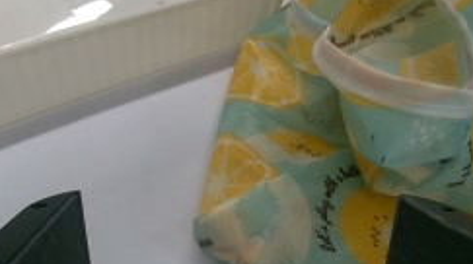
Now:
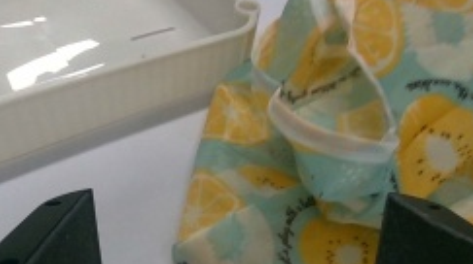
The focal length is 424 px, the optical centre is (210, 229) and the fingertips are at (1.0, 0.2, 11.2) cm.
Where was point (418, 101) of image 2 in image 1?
out of view
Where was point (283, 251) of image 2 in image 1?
[321, 227]
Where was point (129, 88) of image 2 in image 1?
[145, 41]
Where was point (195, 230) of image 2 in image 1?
[220, 202]
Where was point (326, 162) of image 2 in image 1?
[392, 117]
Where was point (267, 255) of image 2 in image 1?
[303, 232]
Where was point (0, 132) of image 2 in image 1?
[1, 90]
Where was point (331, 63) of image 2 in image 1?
[386, 1]
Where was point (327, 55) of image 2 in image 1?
out of view
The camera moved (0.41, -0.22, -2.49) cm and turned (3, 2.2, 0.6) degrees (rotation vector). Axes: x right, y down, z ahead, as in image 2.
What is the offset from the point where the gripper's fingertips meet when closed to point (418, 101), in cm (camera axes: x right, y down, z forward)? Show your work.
Match in image 1: out of view, so can't triangulate
Depth ~ 16.3 cm
Right of the camera = (x - centre x) * depth / focal length = (418 - 210) * 16.3 / 424 = 8.0 cm
Down from the camera = (y - centre y) * depth / focal length = (101 - 229) * 16.3 / 424 = -4.9 cm
From the fingertips = (right, down, depth) - fingertips = (8.0, -4.9, 16.3) - (1.0, 0.2, 11.2) = (7.0, -5.1, 5.1) cm
Would the fingertips close on that exact spot? no
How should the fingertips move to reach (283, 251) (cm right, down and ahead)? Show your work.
Match in image 1: (321, 227)
Lens distortion: small
With the camera's turn undone = (321, 227) rotated by (-3, -2.2, -0.6) degrees = (304, 248)
Parallax in x = 304 - 283 = 21 px
Pixels from centre = 304 - 210 = 94 px
Depth = (focal length * move right - pixels from centre * move ahead) / parallax = (424 * 0.41 - 94 * (-2.49)) / 21 = (173.84 - (-234.06)) / 21 = 407.9 / 21 = 19.4 cm
Right of the camera = (x - centre x) * depth / focal length = (283 - 210) * 19.4 / 424 = 3.3 cm
Down from the camera = (y - centre y) * depth / focal length = (251 - 229) * 19.4 / 424 = 1.0 cm
From the fingertips = (right, down, depth) - fingertips = (3.3, 1.0, 19.4) - (1.0, 0.2, 11.2) = (2.3, 0.8, 8.2) cm
Would the fingertips close on that exact spot? no
